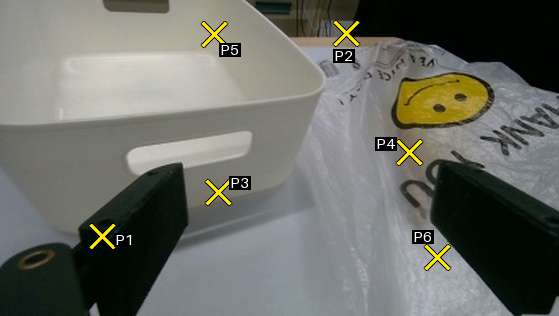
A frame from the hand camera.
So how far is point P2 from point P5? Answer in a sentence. The distance is about 167.3 cm.
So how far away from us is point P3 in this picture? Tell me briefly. 20.8 cm from the camera.
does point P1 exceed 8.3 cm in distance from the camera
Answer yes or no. No
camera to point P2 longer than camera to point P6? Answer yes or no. Yes
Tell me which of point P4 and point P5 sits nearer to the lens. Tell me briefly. point P4
